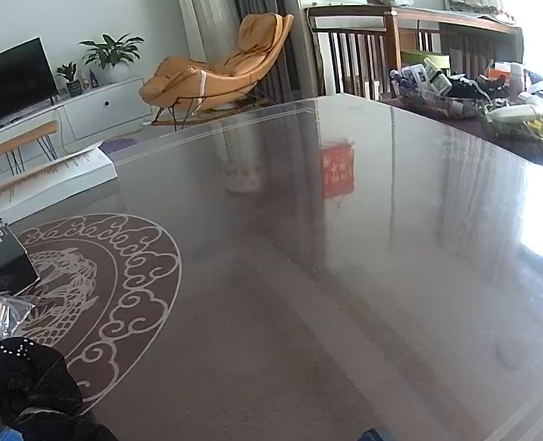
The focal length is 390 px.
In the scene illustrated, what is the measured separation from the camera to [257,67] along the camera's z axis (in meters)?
2.14

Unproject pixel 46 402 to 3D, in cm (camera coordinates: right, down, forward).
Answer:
(-11.6, 9.1, 16.3)

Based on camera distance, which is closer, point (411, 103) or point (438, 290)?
point (438, 290)

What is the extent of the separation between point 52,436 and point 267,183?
1.095 ft

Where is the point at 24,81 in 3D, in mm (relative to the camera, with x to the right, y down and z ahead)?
(-1704, -1148, 2371)

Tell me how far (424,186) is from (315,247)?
0.548 feet

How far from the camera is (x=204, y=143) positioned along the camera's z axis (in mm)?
580

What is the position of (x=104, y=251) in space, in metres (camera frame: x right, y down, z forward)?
(-0.155, 0.026, 0.343)

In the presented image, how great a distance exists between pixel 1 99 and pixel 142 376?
9.828 feet

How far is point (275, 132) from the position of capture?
58.9cm

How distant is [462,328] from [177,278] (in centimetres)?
21.0

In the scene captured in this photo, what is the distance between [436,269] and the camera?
280 mm

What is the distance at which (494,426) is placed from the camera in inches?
6.42

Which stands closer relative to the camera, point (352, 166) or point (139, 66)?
point (352, 166)

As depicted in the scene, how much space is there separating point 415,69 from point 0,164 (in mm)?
2691

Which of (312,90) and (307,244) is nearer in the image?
(307,244)

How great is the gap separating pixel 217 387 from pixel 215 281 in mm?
98

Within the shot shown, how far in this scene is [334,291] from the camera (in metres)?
0.27

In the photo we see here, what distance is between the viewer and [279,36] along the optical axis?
6.730 ft

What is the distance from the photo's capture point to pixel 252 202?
0.39 m

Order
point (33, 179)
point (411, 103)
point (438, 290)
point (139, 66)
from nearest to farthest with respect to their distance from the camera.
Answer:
point (438, 290) → point (33, 179) → point (411, 103) → point (139, 66)

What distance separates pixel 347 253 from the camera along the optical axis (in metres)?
0.30

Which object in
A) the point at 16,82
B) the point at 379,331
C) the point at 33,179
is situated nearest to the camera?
the point at 379,331
